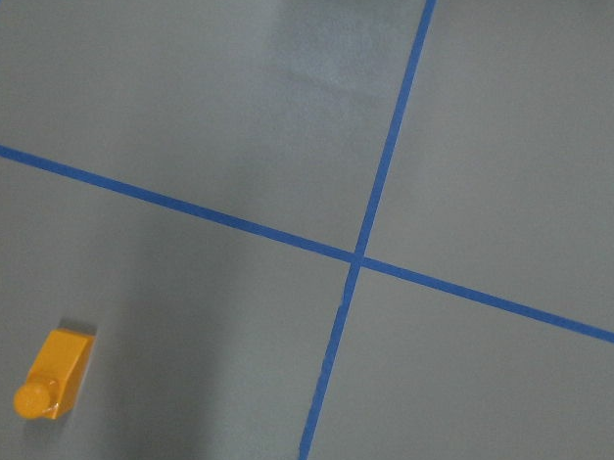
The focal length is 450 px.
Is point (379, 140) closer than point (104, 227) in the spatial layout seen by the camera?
No

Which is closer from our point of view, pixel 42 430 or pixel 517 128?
pixel 42 430

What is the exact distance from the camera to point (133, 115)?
1.401 feet

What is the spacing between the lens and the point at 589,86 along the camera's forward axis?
480mm

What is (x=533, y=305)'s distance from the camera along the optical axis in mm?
448

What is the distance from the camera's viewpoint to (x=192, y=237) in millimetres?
421

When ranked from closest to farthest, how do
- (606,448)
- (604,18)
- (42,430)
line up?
1. (42,430)
2. (606,448)
3. (604,18)

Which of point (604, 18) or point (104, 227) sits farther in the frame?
point (604, 18)

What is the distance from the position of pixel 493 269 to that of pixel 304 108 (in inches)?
9.67

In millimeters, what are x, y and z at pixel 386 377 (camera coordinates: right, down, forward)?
(74, 138, 425)

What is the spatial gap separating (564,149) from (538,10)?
0.15 metres

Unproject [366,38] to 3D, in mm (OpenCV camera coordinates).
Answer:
(61, -195, 460)

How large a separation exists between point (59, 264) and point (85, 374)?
0.10m

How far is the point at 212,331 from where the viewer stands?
1.357ft

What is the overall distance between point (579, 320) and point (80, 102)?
20.79 inches

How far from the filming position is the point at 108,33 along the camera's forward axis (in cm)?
43.3

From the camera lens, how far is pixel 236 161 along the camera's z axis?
0.43 meters

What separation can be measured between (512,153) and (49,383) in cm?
47.1

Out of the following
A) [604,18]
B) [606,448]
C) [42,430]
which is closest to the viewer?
[42,430]

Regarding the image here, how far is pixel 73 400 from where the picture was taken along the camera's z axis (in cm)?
39.3

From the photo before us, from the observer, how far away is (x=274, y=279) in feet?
1.39

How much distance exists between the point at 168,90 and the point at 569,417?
50.1 cm

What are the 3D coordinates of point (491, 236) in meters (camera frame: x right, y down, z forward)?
(0.184, 0.006, 0.451)
